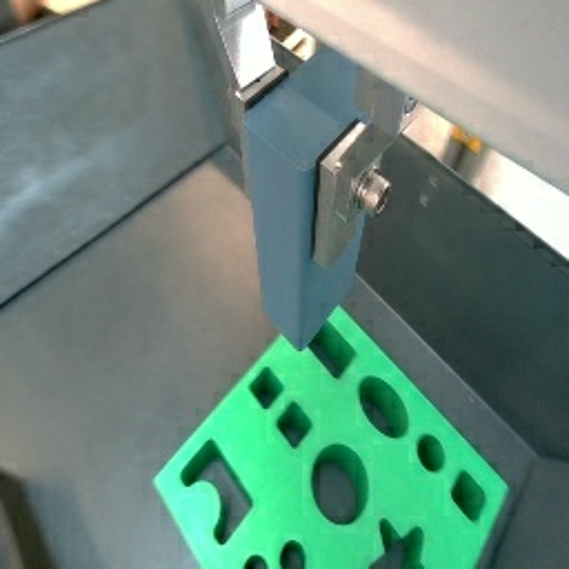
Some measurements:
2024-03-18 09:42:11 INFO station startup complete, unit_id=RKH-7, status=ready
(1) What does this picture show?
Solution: A metal gripper holds a blue-grey block above a green board with cut-out holes of various shapes, inside a dark grey bin.
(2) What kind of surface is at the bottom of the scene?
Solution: It is the smooth, dark grey floor of a bin with raised sides.
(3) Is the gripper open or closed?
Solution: It is closed on an object, with its metal fingers pressed against opposite sides.
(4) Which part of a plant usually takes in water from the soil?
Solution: The roots usually take in water from the soil.
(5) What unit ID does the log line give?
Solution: The unit ID is RKH-7.
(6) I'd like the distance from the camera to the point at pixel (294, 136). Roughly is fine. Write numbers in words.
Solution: twelve centimetres
